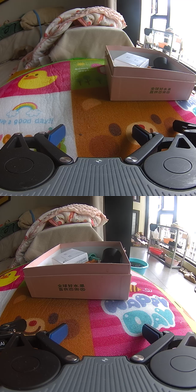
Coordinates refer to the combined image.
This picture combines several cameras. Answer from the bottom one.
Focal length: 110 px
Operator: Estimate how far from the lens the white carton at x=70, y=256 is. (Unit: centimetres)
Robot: 25.1
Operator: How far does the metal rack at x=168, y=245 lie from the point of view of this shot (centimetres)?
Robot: 163.3
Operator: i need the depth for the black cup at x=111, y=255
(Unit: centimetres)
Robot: 26.1
